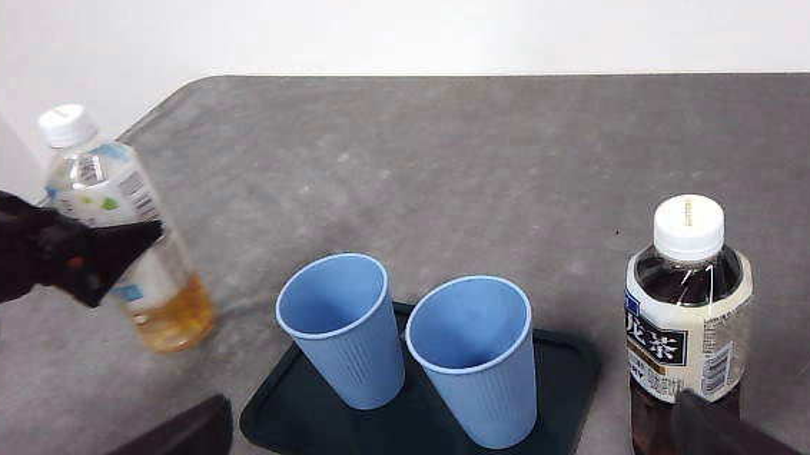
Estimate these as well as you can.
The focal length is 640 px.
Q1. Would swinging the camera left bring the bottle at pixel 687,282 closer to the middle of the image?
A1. No

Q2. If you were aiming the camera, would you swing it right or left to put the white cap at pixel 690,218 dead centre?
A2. Right

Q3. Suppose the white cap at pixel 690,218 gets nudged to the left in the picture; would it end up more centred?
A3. Yes

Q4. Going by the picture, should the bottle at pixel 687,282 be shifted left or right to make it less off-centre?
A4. Left

